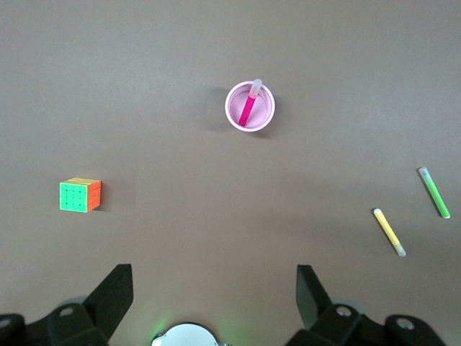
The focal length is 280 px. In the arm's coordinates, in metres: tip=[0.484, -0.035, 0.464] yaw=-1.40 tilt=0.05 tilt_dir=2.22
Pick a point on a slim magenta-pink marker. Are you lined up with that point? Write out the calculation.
Slim magenta-pink marker: at (248, 108)
Going straight down, the gripper lands at: (236, 180)
Gap right in the image ≈ 0.027 m
Gap up in the image ≈ 0.150 m
Image right, in the arm's axes = (cos(yaw), sin(yaw)) = (cos(-1.40), sin(-1.40)) = (0.170, -0.985)
Image up, in the arm's axes = (-sin(yaw), cos(yaw)) = (0.985, 0.170)
Move = gap right * image right + gap up * image up = 0.027 * (0.170, -0.985) + 0.150 * (0.985, 0.170) = (0.152, -0.001) m
Target = tip + move = (0.484, -0.035) + (0.152, -0.001) = (0.636, -0.036) m
Length of the move = sqrt(0.152^2 + (-0.001)^2) = 0.152 m
Lined up (within 0.02 m)? 0.152 >= 0.02, so no
